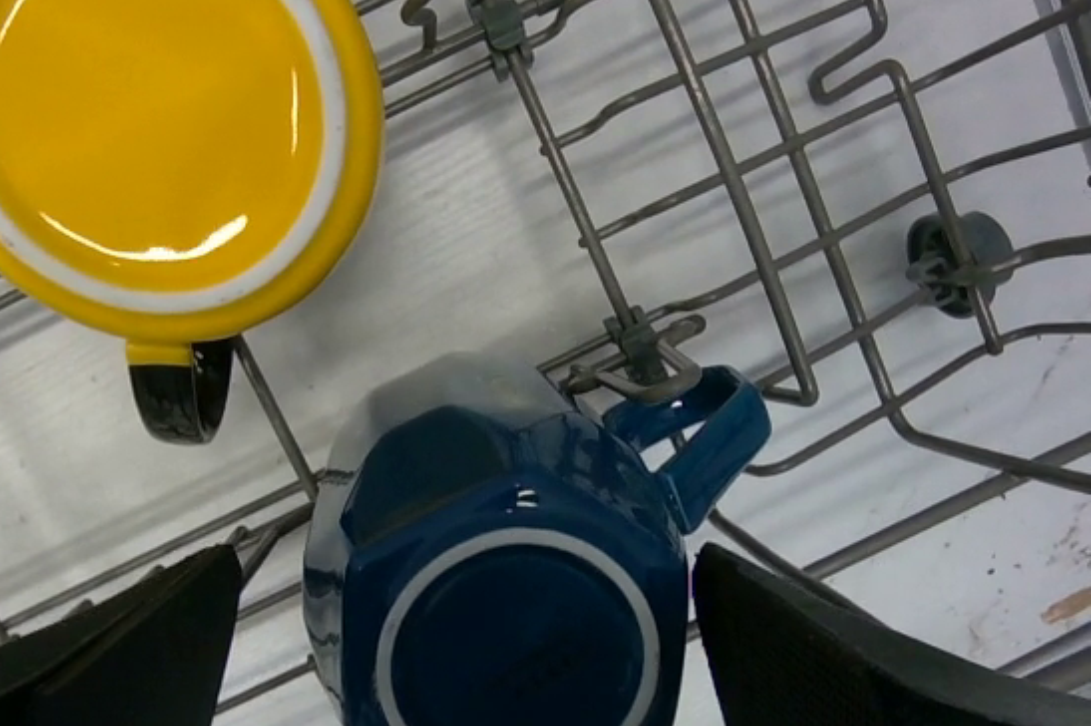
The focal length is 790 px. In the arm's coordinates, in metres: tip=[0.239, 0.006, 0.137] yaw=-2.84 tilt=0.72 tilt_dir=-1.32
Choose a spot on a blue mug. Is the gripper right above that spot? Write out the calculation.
Blue mug: pixel (495, 573)
Spot straight below the gripper: (461, 545)
Offset right in the image ≈ 0.005 m
Offset up in the image ≈ 0.003 m
Image right, in the arm's axes = (cos(yaw), sin(yaw)) = (cos(-2.84), sin(-2.84)) = (-0.955, -0.297)
Image up, in the arm's axes = (-sin(yaw), cos(yaw)) = (0.297, -0.955)
Move = offset right × image right + offset up × image up = 0.005 × (-0.955, -0.297) + 0.003 × (0.297, -0.955) = (-0.004, -0.004) m
Goal = tip + move = (0.239, 0.006) + (-0.004, -0.004) = (0.235, 0.002) m
Distance to move = √((-0.004)² + (-0.004)²) = 0.006 m
Lined up (within 0.02 m)? 0.006 < 0.02, so yes
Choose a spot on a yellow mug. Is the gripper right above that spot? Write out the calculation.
Yellow mug: pixel (148, 134)
Spot straight below the gripper: (461, 545)
Offset right in the image ≈ -0.054 m
Offset up in the image ≈ 0.074 m
Image right, in the arm's axes = (cos(yaw), sin(yaw)) = (cos(-2.84), sin(-2.84)) = (-0.955, -0.297)
Image up, in the arm's axes = (-sin(yaw), cos(yaw)) = (0.297, -0.955)
Move = offset right × image right + offset up × image up = -0.054 × (-0.955, -0.297) + 0.074 × (0.297, -0.955) = (0.074, -0.055) m
Goal = tip + move = (0.239, 0.006) + (0.074, -0.055) = (0.313, -0.049) m
Distance to move = √(0.074² + (-0.055)²) = 0.092 m
Lined up (within 0.02 m)? 0.092 ≥ 0.02, so no
